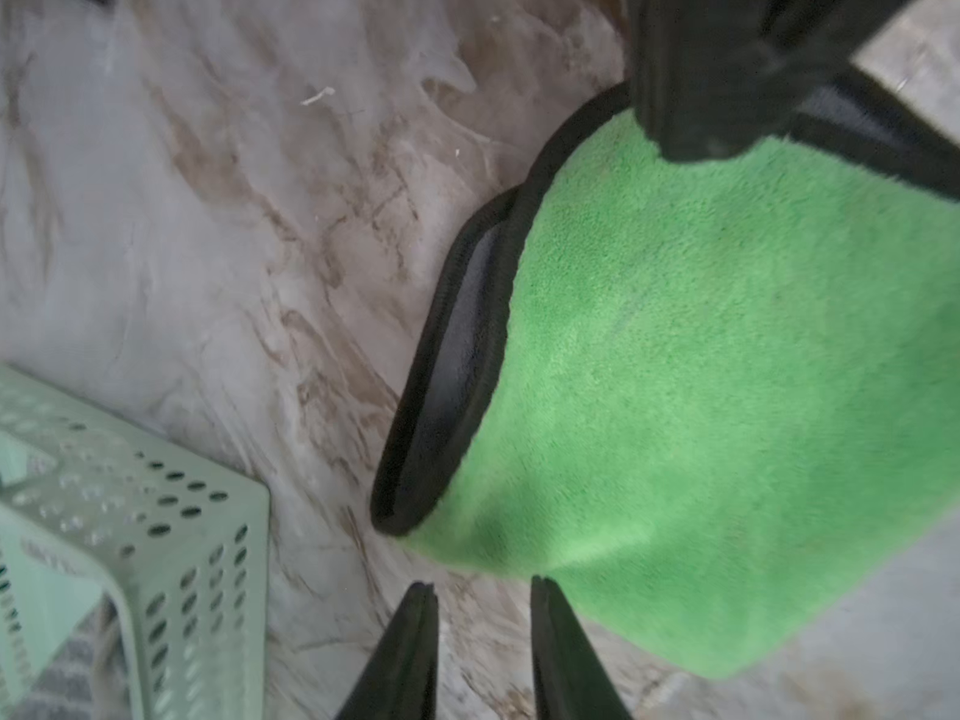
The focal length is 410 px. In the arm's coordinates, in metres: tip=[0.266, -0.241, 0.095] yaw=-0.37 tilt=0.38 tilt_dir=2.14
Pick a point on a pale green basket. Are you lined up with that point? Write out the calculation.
Pale green basket: pixel (61, 510)
Going straight down, the gripper lands at: (548, 446)
Error right in the image ≈ -0.201 m
Error up in the image ≈ -0.027 m
Image right, in the arm's axes = (cos(yaw), sin(yaw)) = (cos(-0.37), sin(-0.37)) = (0.932, -0.362)
Image up, in the arm's axes = (-sin(yaw), cos(yaw)) = (0.362, 0.932)
Move = error right × image right + error up × image up = -0.201 × (0.932, -0.362) + (-0.027) × (0.362, 0.932) = (-0.197, 0.048) m
Target = tip + move = (0.266, -0.241) + (-0.197, 0.048) = (0.069, -0.193) m
Distance to move = √((-0.197)² + 0.048²) = 0.203 m
Lined up (within 0.02 m)? 0.203 ≥ 0.02, so no
